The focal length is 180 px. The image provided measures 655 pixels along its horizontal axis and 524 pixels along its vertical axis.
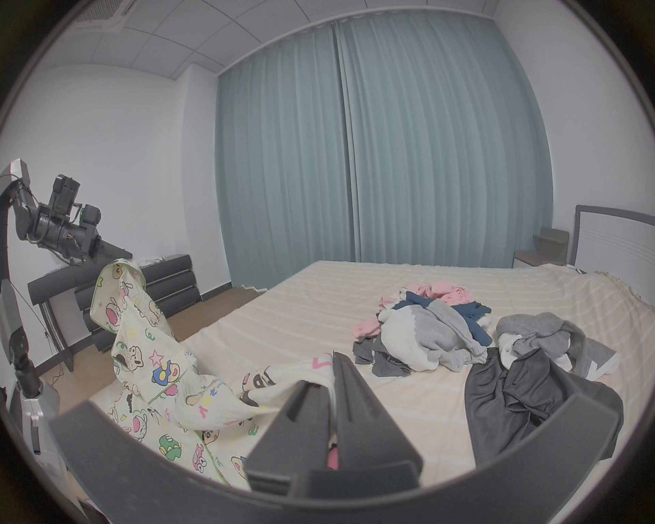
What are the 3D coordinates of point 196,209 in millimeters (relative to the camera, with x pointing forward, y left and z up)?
(1603, 1420, 576)

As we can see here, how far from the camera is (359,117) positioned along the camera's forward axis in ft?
3.748

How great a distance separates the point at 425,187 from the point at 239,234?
185.7cm

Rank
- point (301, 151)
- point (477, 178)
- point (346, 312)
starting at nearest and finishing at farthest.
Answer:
1. point (346, 312)
2. point (477, 178)
3. point (301, 151)

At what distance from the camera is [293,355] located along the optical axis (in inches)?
16.60

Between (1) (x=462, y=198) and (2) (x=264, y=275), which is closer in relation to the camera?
(1) (x=462, y=198)

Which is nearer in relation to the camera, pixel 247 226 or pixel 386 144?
pixel 386 144

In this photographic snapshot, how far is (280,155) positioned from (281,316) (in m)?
1.473

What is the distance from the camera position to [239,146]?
5.115 feet

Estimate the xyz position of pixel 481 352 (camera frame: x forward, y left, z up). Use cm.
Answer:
(28.7, -34.2, -19.8)

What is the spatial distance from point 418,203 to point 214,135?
235.9 centimetres

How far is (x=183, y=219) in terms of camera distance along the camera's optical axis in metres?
1.509

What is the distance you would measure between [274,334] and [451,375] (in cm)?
48.8

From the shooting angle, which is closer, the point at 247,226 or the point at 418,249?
the point at 418,249

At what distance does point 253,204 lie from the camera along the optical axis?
1.687 meters

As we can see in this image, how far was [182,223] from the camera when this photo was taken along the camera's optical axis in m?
1.525

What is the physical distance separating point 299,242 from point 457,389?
5.047 feet

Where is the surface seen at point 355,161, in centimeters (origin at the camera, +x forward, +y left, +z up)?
(123.9, -21.7, 77.2)

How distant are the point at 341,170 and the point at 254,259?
1.279m

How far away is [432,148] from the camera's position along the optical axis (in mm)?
1045

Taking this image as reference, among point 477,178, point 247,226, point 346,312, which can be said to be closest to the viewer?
point 346,312

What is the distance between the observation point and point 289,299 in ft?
2.483

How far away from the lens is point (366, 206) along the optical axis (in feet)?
4.347
